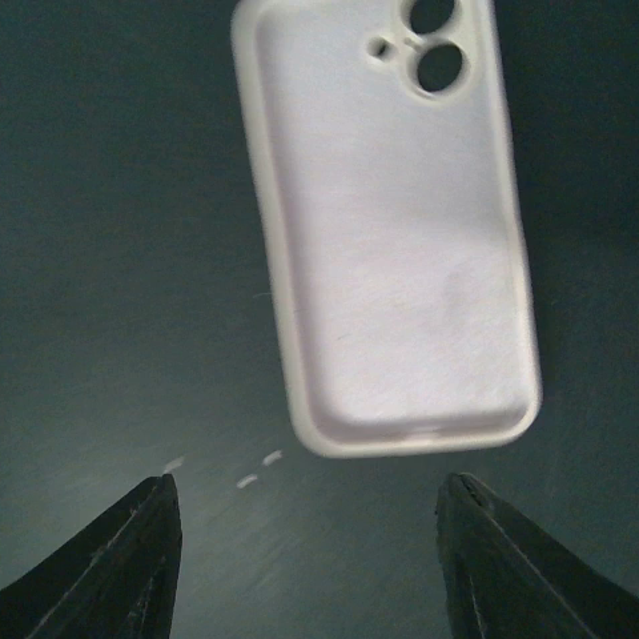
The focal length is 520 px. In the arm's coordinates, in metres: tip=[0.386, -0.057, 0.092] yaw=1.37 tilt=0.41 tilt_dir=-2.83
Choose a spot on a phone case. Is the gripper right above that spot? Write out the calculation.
Phone case: at (384, 172)
Spot straight below the gripper: (358, 395)
Offset right in the picture: about 0.008 m
Offset up in the picture: about 0.073 m
Picture right, in the arm's axes = (cos(yaw), sin(yaw)) = (cos(1.37), sin(1.37)) = (0.199, 0.980)
Picture up, in the arm's axes = (-sin(yaw), cos(yaw)) = (-0.980, 0.199)
Move = offset right * picture right + offset up * picture up = 0.008 * (0.199, 0.980) + 0.073 * (-0.980, 0.199) = (-0.070, 0.022) m
Target = tip + move = (0.386, -0.057) + (-0.070, 0.022) = (0.316, -0.035) m
Length of the move = sqrt((-0.070)^2 + 0.022^2) = 0.073 m
Lined up (within 0.02 m)? 0.073 >= 0.02, so no
